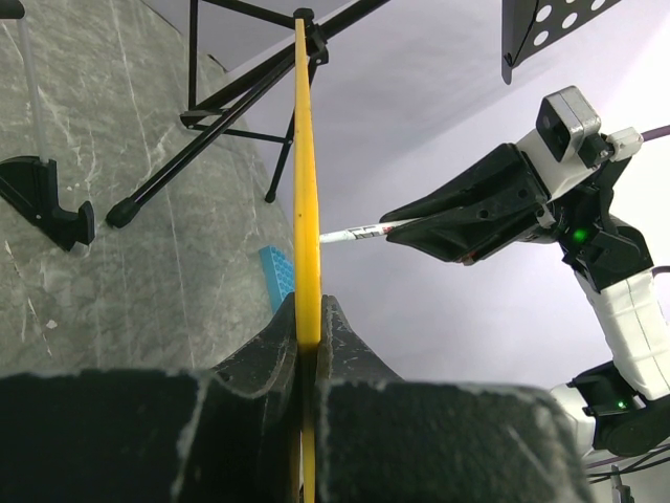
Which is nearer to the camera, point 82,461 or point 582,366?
point 82,461

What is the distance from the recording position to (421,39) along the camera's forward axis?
81.4 centimetres

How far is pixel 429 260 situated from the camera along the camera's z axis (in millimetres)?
827

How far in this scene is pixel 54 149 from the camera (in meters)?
0.334

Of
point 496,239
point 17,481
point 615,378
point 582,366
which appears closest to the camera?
point 17,481

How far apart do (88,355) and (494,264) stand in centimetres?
71.6

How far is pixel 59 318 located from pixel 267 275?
35.9 centimetres

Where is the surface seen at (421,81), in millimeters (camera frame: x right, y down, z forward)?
(176, -346, 817)

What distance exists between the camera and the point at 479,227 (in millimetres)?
349

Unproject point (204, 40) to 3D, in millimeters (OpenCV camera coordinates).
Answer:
(-250, -415, 790)

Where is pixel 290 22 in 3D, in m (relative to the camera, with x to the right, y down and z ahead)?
(-0.052, -0.281, 0.494)

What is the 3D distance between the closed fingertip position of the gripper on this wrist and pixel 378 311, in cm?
71.6

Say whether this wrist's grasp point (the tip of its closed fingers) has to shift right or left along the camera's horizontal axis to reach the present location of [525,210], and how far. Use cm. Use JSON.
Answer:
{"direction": "right", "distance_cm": 15.8}

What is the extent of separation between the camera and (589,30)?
0.760 metres

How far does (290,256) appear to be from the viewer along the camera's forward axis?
0.769 metres

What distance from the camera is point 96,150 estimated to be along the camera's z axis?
381 mm

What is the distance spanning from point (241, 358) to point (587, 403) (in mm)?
574

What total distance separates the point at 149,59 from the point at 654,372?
74.6cm

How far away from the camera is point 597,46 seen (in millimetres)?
759

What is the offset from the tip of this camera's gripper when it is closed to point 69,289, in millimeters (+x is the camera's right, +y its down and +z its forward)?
(-184, 8, 143)

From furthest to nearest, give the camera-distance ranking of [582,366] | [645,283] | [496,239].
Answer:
[582,366] → [645,283] → [496,239]

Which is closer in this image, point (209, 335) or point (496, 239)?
point (496, 239)

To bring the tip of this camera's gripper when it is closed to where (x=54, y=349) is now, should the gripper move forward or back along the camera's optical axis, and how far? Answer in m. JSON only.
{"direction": "forward", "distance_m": 0.114}

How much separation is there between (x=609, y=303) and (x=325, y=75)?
0.675 meters

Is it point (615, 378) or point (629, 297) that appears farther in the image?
point (615, 378)

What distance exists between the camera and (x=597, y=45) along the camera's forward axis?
2.488ft

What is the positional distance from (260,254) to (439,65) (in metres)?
0.524
